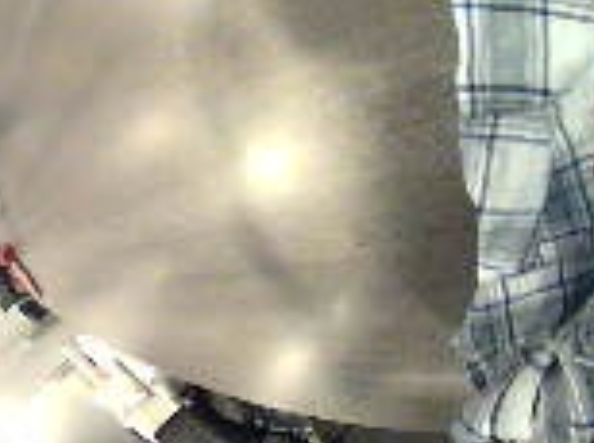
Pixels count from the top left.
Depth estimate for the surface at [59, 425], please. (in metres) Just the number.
2.515

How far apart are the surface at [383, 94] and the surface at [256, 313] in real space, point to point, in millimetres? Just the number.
195

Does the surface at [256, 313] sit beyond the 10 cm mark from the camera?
yes

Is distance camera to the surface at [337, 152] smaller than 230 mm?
yes

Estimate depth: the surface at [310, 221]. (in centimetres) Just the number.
17.0

